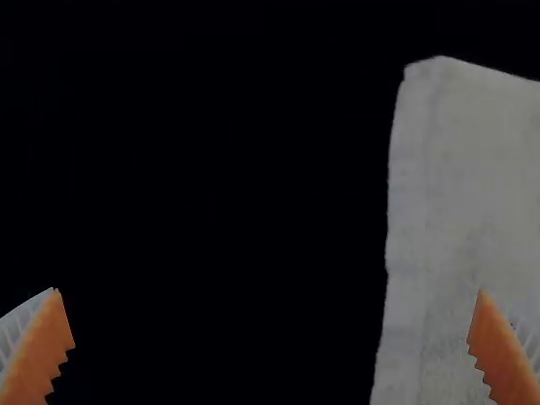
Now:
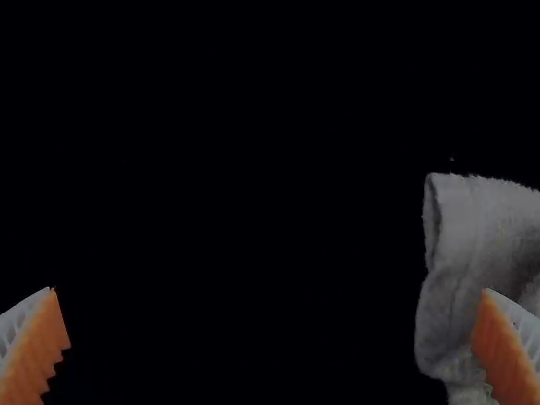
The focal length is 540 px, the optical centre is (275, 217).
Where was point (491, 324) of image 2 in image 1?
on the gripper
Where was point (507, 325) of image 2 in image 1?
on the gripper
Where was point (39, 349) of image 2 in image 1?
on the gripper
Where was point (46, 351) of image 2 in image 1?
on the gripper
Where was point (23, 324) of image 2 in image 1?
on the gripper
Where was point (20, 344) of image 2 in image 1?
on the gripper
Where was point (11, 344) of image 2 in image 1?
on the gripper
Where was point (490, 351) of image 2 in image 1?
on the gripper
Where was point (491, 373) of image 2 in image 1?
on the gripper
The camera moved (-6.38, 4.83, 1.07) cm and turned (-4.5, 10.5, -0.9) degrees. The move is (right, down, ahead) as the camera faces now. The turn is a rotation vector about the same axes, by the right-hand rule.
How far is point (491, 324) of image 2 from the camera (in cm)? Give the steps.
In image 1: it moves with the camera, so can't triangulate
Depth ≈ 11.3 cm
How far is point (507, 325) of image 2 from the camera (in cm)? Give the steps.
In image 1: it moves with the camera, so can't triangulate
Depth ≈ 10.6 cm
